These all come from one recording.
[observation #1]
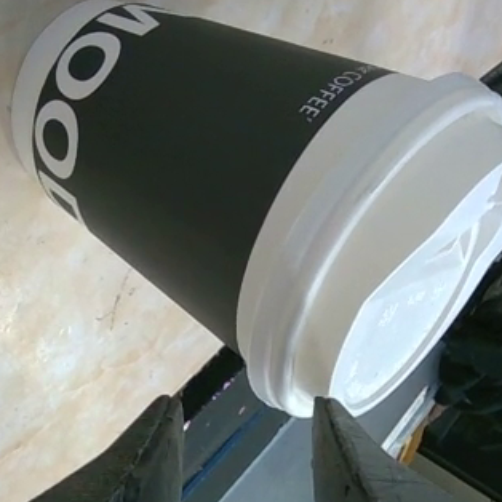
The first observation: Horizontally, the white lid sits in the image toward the right.
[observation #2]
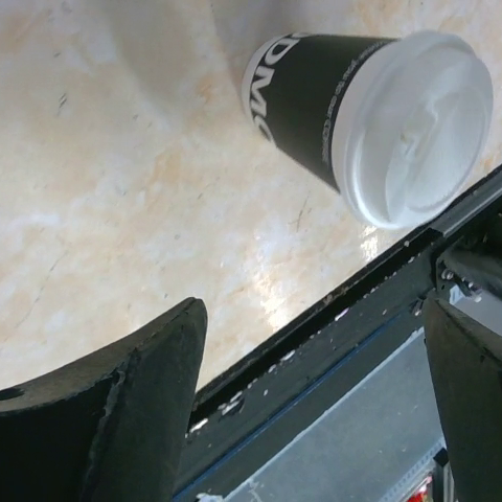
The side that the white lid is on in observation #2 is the right.
